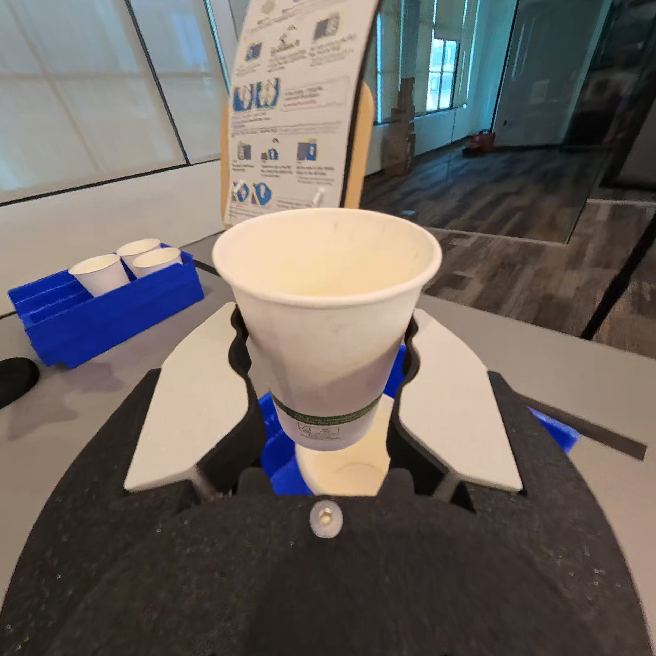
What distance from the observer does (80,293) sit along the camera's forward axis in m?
0.602

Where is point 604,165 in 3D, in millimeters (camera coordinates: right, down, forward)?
(3727, -2194, 3708)

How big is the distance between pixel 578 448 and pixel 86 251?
3.285 metres

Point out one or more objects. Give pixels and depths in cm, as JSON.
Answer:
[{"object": "blue bin", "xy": [280, 458], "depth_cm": 29.6}, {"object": "white paper cup", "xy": [326, 319], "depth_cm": 8.3}, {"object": "wooden board", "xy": [366, 126], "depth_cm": 34.7}]

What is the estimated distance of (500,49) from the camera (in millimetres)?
4660

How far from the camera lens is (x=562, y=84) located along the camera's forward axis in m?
4.211

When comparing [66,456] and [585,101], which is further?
[585,101]

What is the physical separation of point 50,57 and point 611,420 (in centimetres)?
349.8

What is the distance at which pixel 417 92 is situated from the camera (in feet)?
15.906

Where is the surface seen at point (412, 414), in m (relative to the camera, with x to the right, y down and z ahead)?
(0.022, 0.023, 0.073)

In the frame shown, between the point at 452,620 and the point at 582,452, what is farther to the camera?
the point at 582,452

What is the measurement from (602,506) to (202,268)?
2.789ft

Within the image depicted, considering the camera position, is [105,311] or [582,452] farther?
[105,311]

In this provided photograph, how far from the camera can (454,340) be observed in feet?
0.332

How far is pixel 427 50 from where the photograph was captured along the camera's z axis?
4733mm

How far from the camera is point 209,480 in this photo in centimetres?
6.2

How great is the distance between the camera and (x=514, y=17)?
4.349 m

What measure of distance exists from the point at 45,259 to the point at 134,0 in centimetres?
218.5
